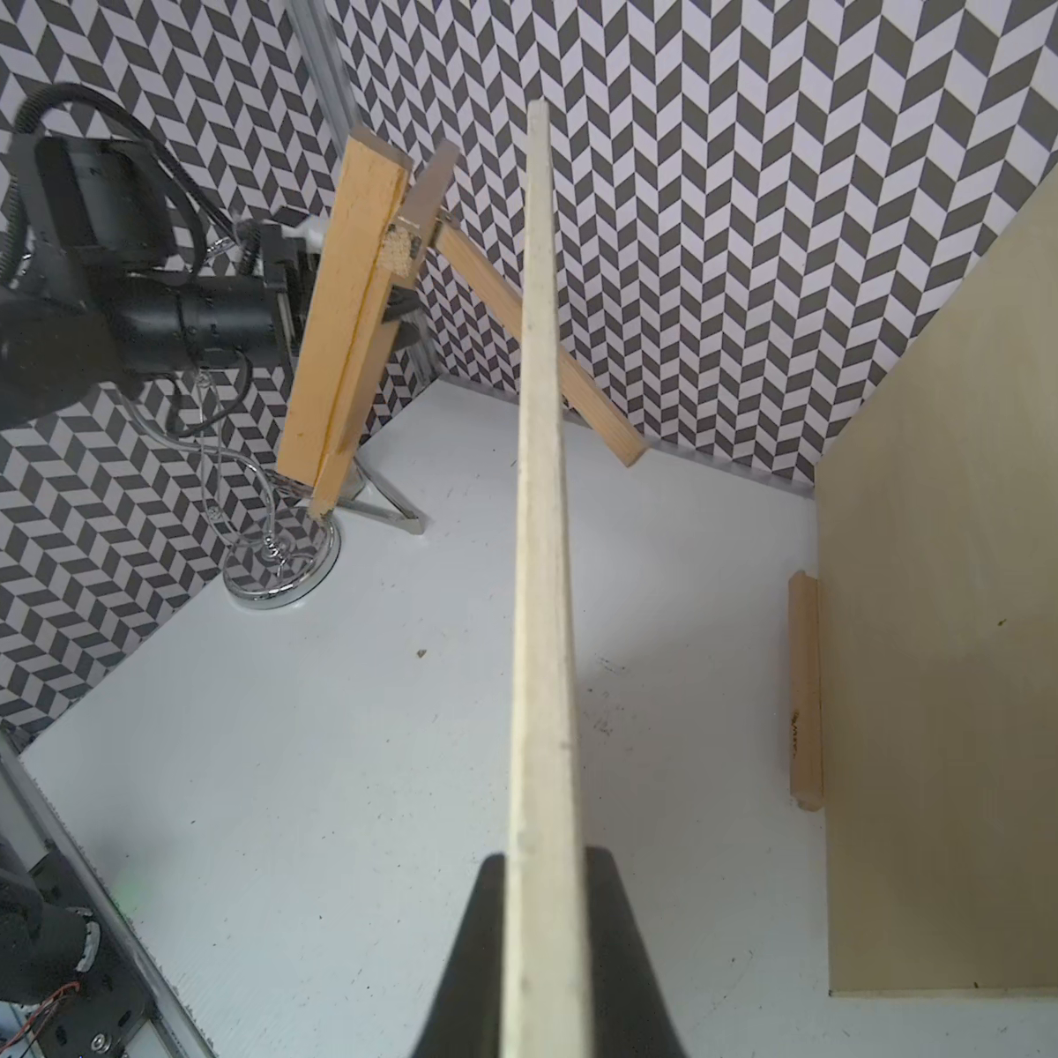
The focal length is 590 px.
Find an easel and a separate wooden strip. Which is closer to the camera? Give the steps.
Easel: pixel (324, 424), depth ≈ 33.9 cm
Separate wooden strip: pixel (800, 589), depth ≈ 55.4 cm
Comparison: 33.9 < 55.4
Answer: easel
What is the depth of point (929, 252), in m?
0.461
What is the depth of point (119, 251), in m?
0.371
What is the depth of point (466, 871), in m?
0.476
